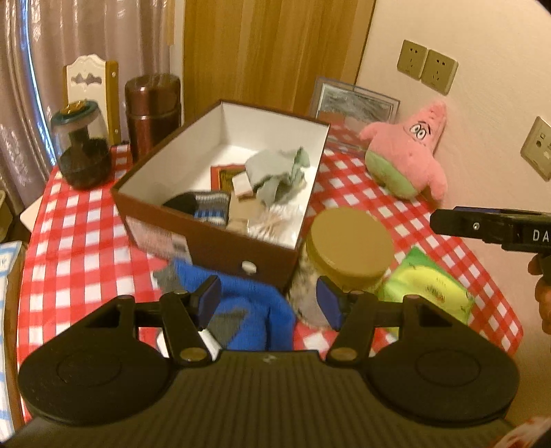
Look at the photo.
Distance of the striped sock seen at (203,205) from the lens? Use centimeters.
41.1 cm

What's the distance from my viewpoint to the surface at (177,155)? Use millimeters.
417 mm

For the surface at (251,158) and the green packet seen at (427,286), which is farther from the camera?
the surface at (251,158)

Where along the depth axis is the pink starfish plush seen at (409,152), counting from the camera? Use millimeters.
451 mm

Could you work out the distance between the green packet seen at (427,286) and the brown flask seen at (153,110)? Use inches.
19.8 in

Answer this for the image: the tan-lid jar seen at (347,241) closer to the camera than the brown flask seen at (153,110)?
yes

